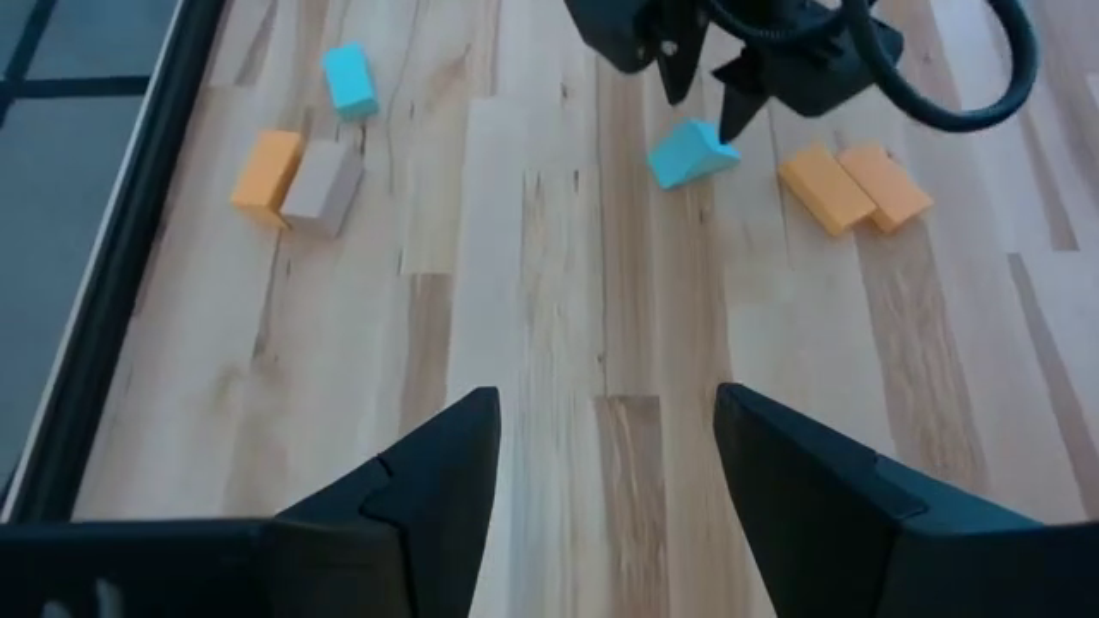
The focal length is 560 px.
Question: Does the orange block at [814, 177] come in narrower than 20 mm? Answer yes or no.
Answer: no

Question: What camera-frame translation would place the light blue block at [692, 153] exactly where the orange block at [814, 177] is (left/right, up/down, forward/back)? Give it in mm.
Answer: right 79 mm; down 17 mm; back 6 mm

